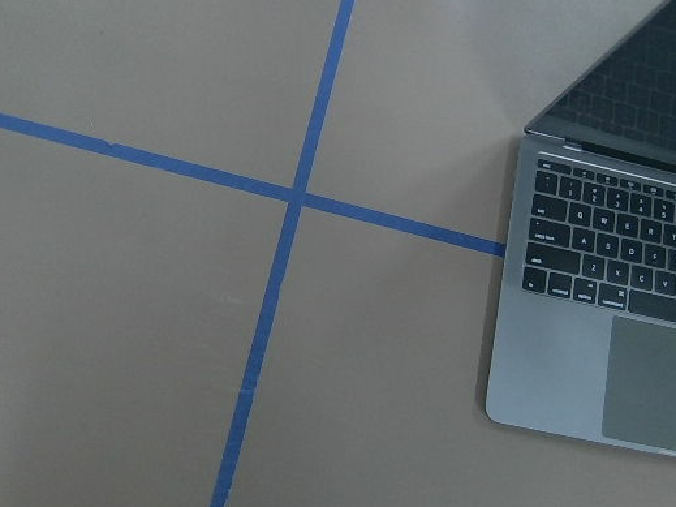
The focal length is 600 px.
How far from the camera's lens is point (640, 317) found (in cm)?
44.2

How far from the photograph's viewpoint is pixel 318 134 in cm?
44.3

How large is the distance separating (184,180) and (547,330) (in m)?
0.278

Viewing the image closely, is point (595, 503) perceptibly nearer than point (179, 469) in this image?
No

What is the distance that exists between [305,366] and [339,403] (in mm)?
33

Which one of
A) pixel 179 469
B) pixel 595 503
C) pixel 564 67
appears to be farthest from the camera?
pixel 564 67

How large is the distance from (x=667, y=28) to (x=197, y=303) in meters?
0.323

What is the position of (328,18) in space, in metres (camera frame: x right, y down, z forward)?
(-0.007, -0.180, 0.459)

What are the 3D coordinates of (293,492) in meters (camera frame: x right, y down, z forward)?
(-0.029, 0.155, 0.399)

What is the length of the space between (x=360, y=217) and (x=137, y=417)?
7.90 inches

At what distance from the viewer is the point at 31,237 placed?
404 millimetres

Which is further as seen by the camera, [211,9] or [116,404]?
[211,9]

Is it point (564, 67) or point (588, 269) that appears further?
point (564, 67)

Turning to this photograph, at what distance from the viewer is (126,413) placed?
0.394 meters

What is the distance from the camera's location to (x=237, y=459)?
1.305ft

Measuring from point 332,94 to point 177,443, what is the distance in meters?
0.267

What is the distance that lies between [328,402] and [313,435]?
24mm

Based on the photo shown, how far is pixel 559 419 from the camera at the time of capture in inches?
16.62

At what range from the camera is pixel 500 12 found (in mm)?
479

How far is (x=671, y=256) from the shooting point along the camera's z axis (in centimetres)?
45.2

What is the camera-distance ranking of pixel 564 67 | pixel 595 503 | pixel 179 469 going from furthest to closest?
1. pixel 564 67
2. pixel 595 503
3. pixel 179 469

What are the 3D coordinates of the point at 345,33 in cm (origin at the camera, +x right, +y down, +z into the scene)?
(0.6, -16.9, 45.9)

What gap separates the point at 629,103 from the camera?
0.388 m
